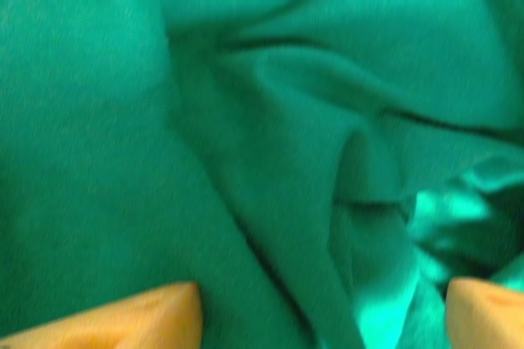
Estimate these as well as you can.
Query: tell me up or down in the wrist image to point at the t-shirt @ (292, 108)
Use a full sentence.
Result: The gripper, to aim squarely at the t-shirt @ (292, 108), must move in the image up.
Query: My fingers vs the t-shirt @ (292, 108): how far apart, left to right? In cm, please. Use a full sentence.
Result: To line the gripper up with the t-shirt @ (292, 108), it needs to move 0.8 centimetres to the left.
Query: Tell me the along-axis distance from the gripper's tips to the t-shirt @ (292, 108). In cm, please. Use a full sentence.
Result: Looking down the gripper's axis, the fingertips are behind the t-shirt @ (292, 108) by 3.1 centimetres.
